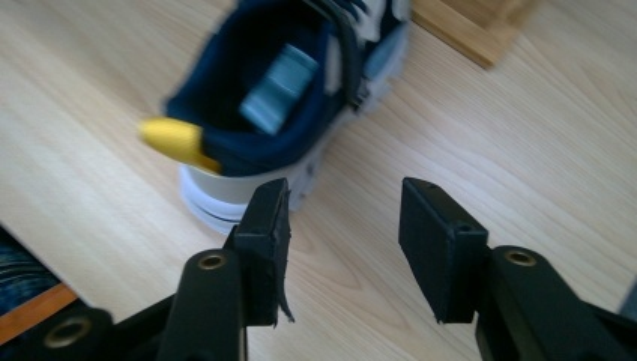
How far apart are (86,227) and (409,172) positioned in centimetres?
22.7

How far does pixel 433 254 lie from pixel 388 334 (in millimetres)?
155

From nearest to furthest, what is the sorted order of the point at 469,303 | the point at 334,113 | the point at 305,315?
1. the point at 469,303
2. the point at 334,113
3. the point at 305,315

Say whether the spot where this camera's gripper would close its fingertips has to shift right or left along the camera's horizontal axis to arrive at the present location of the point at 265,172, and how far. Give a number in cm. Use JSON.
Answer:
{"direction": "left", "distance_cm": 3.4}

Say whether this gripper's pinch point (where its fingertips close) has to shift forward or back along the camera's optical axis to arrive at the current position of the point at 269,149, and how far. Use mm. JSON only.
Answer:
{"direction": "forward", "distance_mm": 32}

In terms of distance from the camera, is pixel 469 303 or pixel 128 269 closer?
pixel 469 303

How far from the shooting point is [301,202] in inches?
8.94

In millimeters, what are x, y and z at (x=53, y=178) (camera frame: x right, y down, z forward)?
(-187, -1, 229)

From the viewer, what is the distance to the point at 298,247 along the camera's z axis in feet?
0.726

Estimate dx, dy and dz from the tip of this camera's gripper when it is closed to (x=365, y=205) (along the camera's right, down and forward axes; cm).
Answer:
(2.4, 1.1, 11.5)

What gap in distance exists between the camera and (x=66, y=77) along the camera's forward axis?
24.5cm

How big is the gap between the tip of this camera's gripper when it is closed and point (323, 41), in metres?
0.081

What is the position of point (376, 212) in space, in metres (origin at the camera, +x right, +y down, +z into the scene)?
(0.040, 0.023, 0.227)

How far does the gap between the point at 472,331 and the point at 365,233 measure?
0.093 m

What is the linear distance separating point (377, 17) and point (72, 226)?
24.4cm

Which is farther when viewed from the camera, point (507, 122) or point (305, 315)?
point (507, 122)

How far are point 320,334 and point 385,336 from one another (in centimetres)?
4.2

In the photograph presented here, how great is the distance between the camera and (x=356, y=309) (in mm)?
214

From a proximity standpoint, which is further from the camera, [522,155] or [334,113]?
[522,155]

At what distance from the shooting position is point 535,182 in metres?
0.232

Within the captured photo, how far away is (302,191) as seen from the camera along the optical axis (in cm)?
22.0

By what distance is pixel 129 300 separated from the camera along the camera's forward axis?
0.699ft

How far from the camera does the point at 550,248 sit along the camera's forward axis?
223 mm

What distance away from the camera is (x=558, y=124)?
0.241 meters

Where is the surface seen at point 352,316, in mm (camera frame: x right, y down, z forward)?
(22, 89, 213)

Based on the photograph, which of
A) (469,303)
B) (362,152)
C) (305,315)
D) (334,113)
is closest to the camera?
(469,303)

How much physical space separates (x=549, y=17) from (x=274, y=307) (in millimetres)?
313
